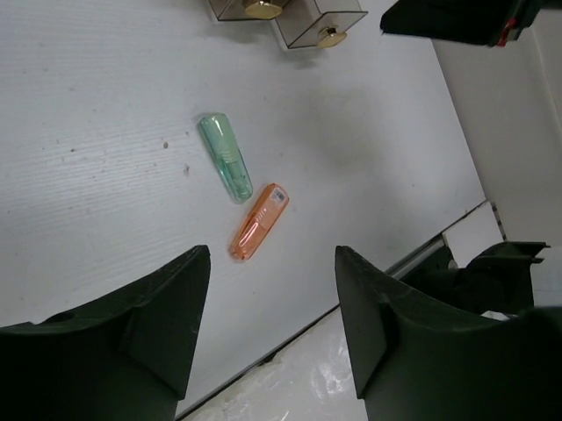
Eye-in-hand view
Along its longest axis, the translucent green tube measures 8 cm.
